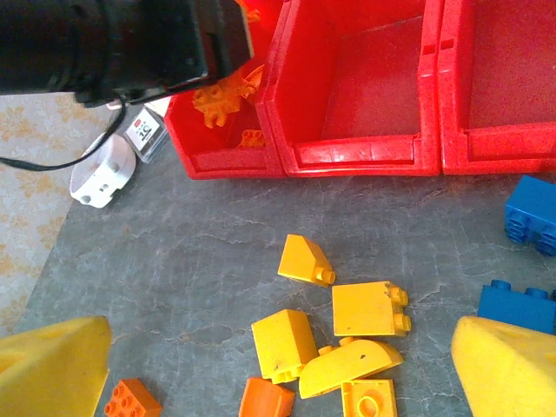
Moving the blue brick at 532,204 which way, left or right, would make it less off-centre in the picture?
left
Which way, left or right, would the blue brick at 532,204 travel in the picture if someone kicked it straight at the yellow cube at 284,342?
left
